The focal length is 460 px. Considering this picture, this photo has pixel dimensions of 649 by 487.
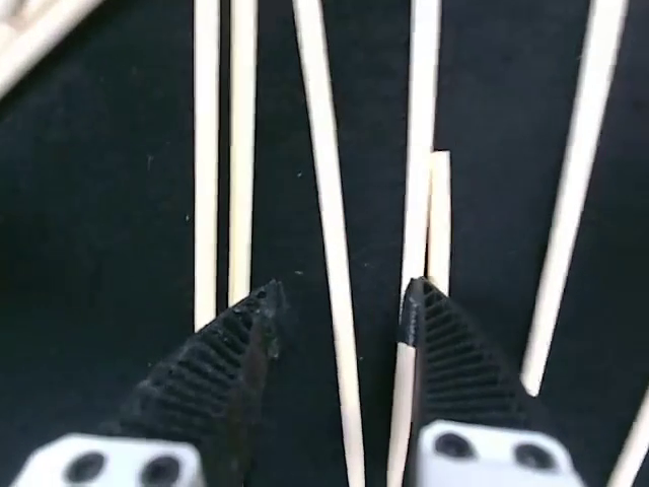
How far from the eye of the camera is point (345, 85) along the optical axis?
0.388 ft

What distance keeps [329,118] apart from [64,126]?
67 mm

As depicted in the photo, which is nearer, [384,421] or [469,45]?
[469,45]

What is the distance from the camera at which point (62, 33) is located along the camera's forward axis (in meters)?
0.113

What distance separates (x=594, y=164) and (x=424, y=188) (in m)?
0.047

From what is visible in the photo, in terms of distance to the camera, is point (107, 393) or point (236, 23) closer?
point (236, 23)

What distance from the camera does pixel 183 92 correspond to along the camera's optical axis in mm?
117

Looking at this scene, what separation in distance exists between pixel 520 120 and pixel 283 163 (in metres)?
0.064

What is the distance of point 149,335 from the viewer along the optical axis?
130mm

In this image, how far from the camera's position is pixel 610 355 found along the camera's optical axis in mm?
137

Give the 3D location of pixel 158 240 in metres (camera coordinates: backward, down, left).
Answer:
(-0.125, 0.001, 0.043)

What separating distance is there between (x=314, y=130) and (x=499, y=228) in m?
0.058

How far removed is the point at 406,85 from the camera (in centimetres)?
11.9

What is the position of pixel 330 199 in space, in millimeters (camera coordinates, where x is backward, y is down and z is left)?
(-123, -10, -3)

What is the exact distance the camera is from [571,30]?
118mm

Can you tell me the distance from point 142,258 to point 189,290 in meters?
0.015

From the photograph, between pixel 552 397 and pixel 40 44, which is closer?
pixel 40 44

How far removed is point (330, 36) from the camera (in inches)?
4.55

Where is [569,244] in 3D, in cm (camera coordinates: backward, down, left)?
(-12.8, 0.2, -6.9)

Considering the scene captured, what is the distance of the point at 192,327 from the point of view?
0.130 metres

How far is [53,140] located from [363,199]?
0.268 feet
